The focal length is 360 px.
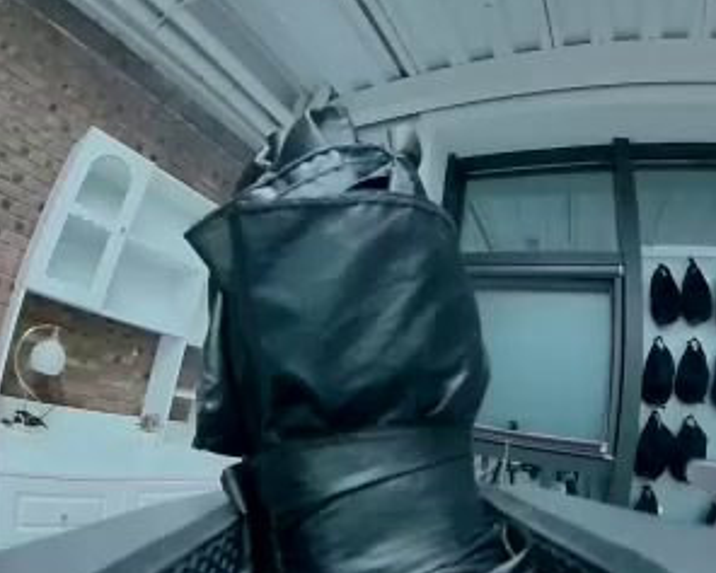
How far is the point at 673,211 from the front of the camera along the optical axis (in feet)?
4.932

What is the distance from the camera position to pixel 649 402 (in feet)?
4.135

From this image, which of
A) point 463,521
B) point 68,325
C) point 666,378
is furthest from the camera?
point 68,325

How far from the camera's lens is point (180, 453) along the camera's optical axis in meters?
1.496

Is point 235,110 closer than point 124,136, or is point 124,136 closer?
point 124,136

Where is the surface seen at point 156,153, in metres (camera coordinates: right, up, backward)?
(-1.112, 0.734, -1.828)

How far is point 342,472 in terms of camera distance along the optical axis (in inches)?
3.22

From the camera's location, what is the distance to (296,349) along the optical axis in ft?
0.297

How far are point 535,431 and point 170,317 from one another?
6.092ft

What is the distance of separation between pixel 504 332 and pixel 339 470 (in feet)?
6.031

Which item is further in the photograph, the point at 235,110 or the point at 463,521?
the point at 235,110

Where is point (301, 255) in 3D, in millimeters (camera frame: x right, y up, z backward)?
(-15, 8, -94)

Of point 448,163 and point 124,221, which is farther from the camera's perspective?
point 448,163

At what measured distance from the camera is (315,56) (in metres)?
2.052

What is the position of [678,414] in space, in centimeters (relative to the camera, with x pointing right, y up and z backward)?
(137.6, -54.8, -119.4)

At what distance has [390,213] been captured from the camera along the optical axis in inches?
3.81

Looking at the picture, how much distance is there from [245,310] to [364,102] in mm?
2406

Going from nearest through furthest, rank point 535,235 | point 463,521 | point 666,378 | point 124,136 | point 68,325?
point 463,521, point 666,378, point 68,325, point 124,136, point 535,235

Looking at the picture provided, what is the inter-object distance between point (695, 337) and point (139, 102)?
298.8cm

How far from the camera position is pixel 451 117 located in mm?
1937

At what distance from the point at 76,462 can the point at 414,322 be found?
143.1 cm

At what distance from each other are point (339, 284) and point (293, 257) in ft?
0.046

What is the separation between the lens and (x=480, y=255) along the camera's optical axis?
1.858m
